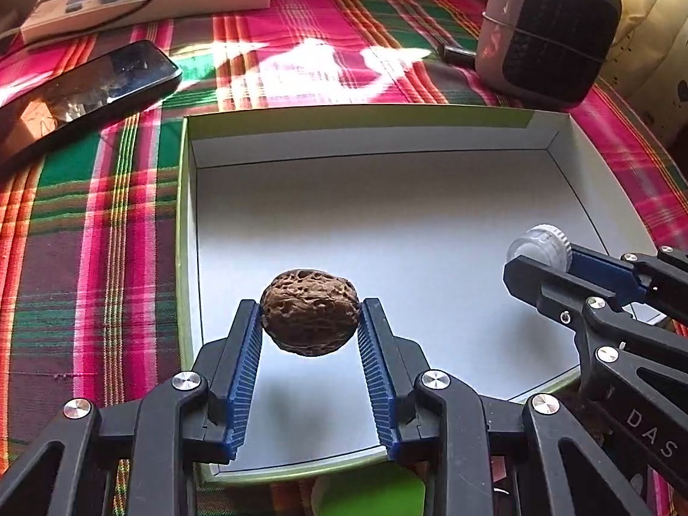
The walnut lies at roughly 0.104 meters from the camera.
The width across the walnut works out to 0.029 meters.
